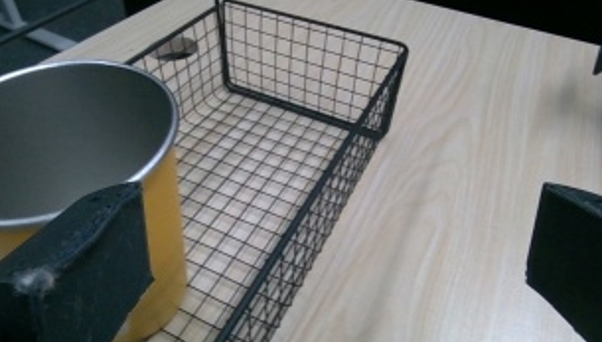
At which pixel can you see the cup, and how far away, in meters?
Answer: (x=50, y=172), 0.20 metres
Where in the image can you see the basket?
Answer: (x=316, y=192)
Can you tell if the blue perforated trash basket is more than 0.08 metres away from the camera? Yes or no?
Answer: The camera can't see the blue perforated trash basket from here.
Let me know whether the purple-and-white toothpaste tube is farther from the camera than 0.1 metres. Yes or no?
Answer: This photo doesn't show any purple-and-white toothpaste tube.
